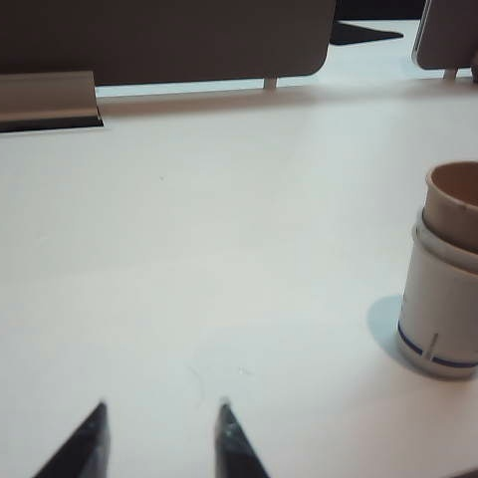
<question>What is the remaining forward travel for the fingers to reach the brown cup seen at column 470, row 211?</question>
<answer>Something like 14 cm.</answer>
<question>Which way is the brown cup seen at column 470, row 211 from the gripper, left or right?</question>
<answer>Easy: right.</answer>
